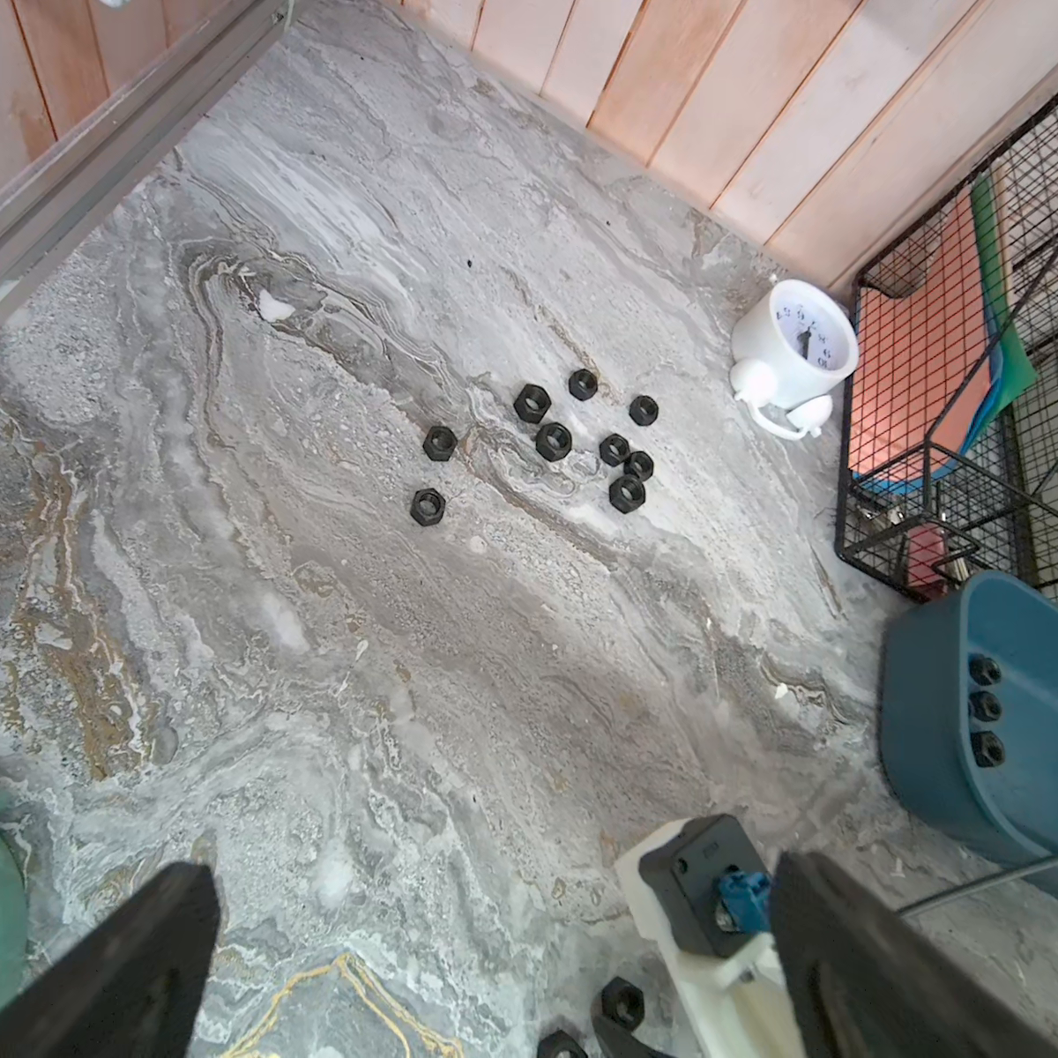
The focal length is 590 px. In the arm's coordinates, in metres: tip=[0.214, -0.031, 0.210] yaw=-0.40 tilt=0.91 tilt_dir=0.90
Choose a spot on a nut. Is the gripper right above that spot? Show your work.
Nut: pixel (530, 402)
Going straight down, the gripper lands at: (351, 831)
Error right in the image ≈ 0.093 m
Error up in the image ≈ 0.236 m
Image right, in the arm's axes = (cos(yaw), sin(yaw)) = (cos(-0.40), sin(-0.40)) = (0.921, -0.389)
Image up, in the arm's axes = (-sin(yaw), cos(yaw)) = (0.389, 0.921)
Move = error right * image right + error up * image up = 0.093 * (0.921, -0.389) + 0.236 * (0.389, 0.921) = (0.177, 0.181) m
Target = tip + move = (0.214, -0.031) + (0.177, 0.181) = (0.391, 0.150) m
Length of the move = sqrt(0.177^2 + 0.181^2) = 0.253 m
Lined up (within 0.02 m)? 0.253 >= 0.02, so no
